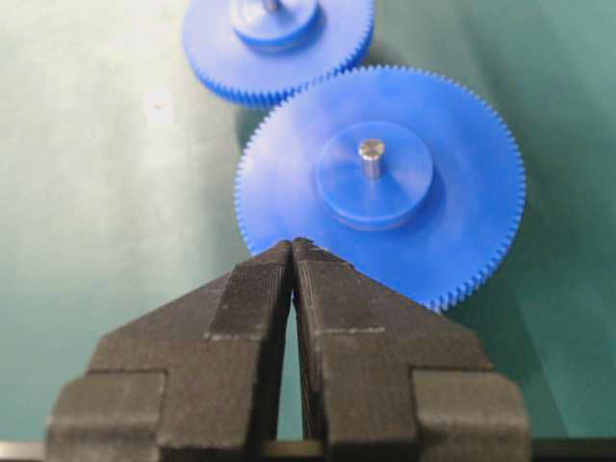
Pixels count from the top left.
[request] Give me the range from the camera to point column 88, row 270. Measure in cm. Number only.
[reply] 37.9
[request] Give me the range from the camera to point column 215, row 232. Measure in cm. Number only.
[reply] 37.8
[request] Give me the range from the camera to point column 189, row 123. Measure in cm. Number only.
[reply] 41.6
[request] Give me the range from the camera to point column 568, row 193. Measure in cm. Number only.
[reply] 35.4
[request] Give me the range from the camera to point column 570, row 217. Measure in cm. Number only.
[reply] 34.8
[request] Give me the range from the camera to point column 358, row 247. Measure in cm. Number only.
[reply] 30.5
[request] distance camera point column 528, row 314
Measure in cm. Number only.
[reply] 32.8
